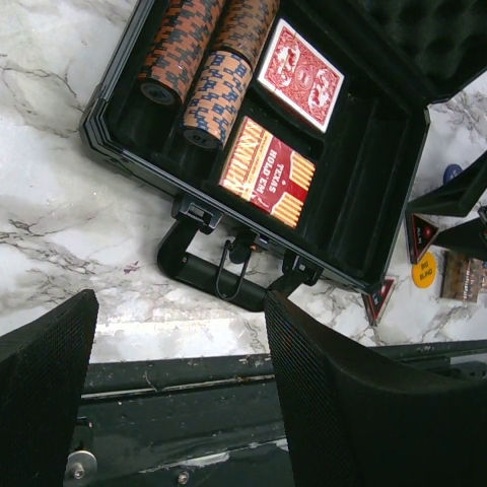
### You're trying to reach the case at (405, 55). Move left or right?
right

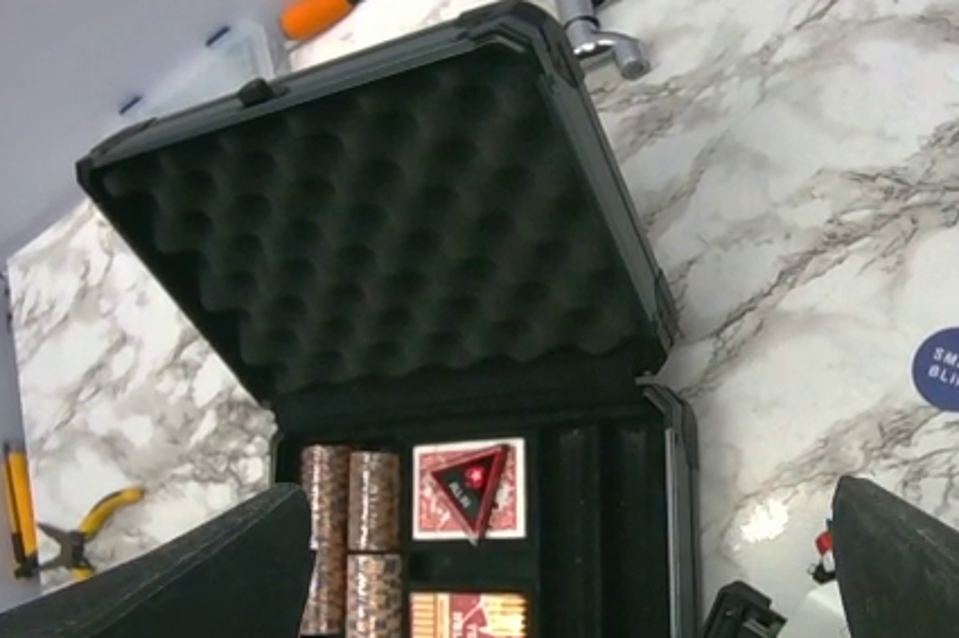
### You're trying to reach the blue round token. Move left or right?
right

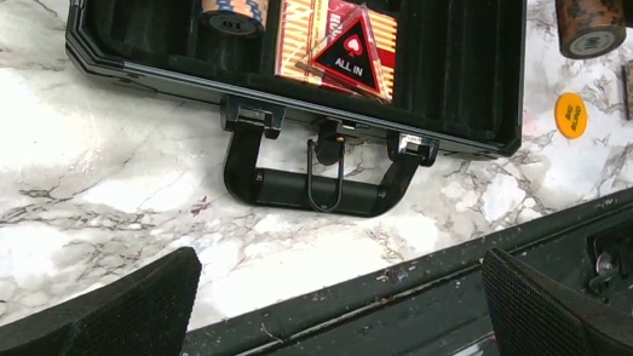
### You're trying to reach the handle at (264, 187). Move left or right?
left

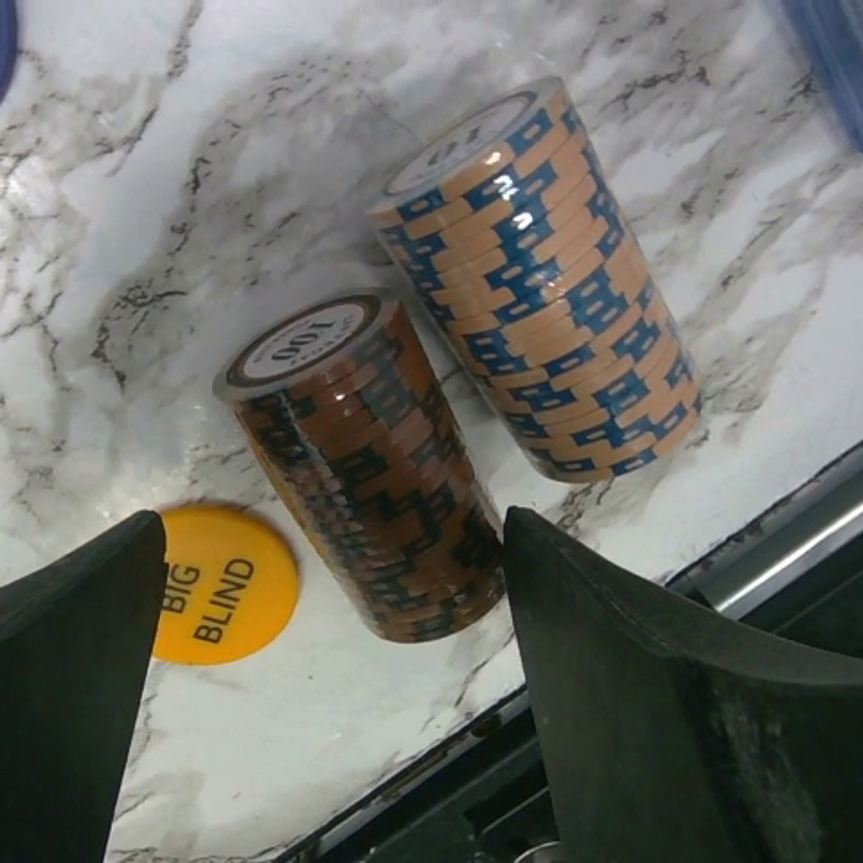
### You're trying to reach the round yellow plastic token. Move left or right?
left

